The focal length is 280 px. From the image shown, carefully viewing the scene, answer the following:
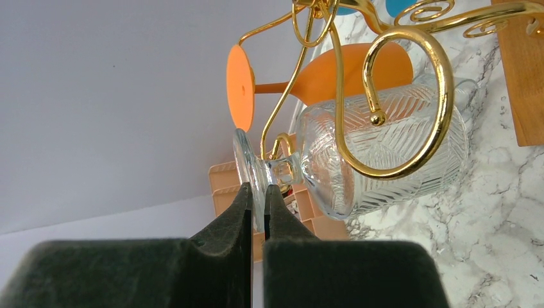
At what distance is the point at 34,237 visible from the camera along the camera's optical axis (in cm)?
90.1

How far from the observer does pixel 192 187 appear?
1025mm

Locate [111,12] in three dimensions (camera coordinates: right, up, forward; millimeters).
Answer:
(-314, 277, 533)

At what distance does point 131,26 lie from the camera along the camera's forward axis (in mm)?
564

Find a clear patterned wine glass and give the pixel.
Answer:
[385, 154]

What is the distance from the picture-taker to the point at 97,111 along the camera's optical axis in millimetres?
676

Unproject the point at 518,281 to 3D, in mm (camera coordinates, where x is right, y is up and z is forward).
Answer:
(326, -168, 368)

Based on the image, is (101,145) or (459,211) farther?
(101,145)

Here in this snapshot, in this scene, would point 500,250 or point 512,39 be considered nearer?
point 512,39

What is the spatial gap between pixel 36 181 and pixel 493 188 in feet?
3.45

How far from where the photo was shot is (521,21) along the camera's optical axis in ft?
1.03

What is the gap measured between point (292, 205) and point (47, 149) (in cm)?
71.0

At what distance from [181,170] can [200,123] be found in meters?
0.21

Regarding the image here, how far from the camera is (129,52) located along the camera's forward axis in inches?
23.58

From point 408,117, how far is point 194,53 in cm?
62.0

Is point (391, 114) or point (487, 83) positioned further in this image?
point (487, 83)

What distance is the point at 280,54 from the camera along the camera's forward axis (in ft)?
2.46

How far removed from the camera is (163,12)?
1.863 feet
